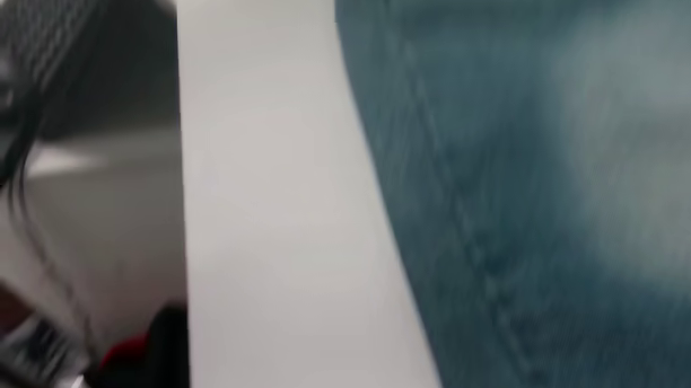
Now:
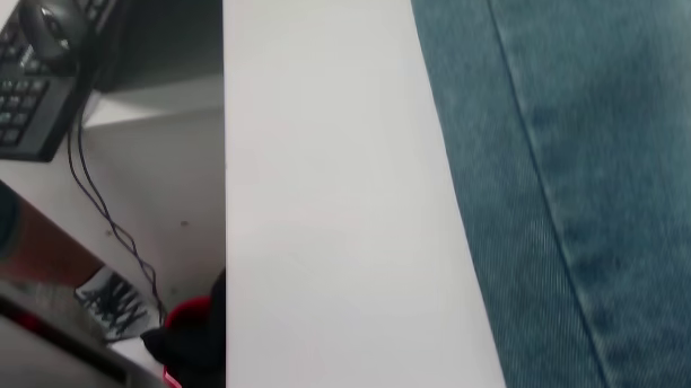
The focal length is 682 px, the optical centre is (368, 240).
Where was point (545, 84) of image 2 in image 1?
[455, 127]
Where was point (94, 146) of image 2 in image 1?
[34, 193]
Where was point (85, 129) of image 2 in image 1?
[27, 175]
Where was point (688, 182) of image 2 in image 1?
[562, 199]
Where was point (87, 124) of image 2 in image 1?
[29, 171]
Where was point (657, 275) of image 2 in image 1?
[542, 267]
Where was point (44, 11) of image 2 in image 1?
out of view
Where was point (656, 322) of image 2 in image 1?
[542, 301]
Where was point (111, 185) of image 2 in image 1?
[50, 229]
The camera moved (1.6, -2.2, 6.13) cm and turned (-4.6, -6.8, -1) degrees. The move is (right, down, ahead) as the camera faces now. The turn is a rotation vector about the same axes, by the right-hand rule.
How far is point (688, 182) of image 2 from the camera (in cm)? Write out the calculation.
Same point in image 1: (562, 199)
Lens distortion: small
With the camera's turn undone = (562, 199) rotated by (4.6, 6.8, 1) degrees = (656, 145)
Disparity in y = 145 − 182 = -37 px
Pixels from centre = 145 − 240 = -95 px
Depth = (focal length × move down − pixels from centre × move ahead) / disparity = (682 × (-2.2) − (-95) × 6.13) / (-37) = (-1500.4 − (-582.35)) / (-37) = -918.05 / (-37) = 24.8 cm
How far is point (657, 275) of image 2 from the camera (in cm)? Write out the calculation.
Same point in image 1: (542, 267)
Lens distortion: small
With the camera's turn undone = (542, 267) rotated by (4.6, 6.8, 1) degrees = (631, 216)
Disparity in y = 216 − 275 = -59 px
Pixels from centre = 216 − 240 = -24 px
Depth = (focal length × move down − pixels from centre × move ahead) / disparity = (682 × (-2.2) − (-24) × 6.13) / (-59) = (-1500.4 − (-147.12)) / (-59) = -1353.28 / (-59) = 22.9 cm
